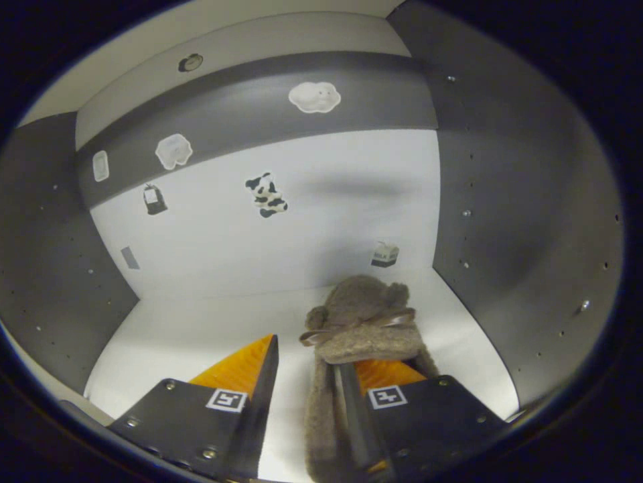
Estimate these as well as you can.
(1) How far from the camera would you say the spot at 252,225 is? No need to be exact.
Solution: It's roughly 0.23 meters from the lens.
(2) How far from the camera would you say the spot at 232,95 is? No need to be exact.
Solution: It's roughly 0.15 meters from the lens.
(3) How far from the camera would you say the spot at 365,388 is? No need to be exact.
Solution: It's roughly 0.07 meters from the lens.
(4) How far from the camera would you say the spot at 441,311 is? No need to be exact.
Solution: It's roughly 0.21 meters from the lens.
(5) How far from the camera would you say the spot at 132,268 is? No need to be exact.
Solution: It's roughly 0.24 meters from the lens.
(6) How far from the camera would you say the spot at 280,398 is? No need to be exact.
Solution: It's roughly 0.15 meters from the lens.
